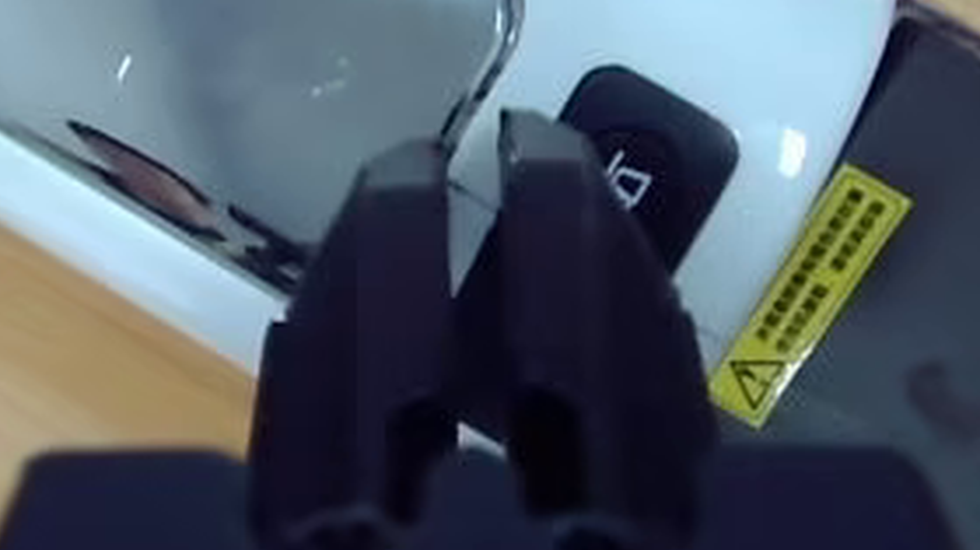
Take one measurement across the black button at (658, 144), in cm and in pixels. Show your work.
Real span ≈ 2.0 cm
Opposite edges: (603, 67), (707, 212)
Span in the image = sqrt((707 - 603)^2 + (212 - 67)^2) = 178 px
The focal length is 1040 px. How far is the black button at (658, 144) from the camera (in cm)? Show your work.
Distance from the camera = focal length * real span / span in the image = 1040 * 2.0 / 178 = 11.7 cm
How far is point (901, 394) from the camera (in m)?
0.169
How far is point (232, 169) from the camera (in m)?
0.130
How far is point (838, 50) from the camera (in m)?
0.125
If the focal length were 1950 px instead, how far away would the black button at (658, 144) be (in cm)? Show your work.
Distance from the camera = focal length * real span / span in the image = 1950 * 2.0 / 178 = 21.9 cm
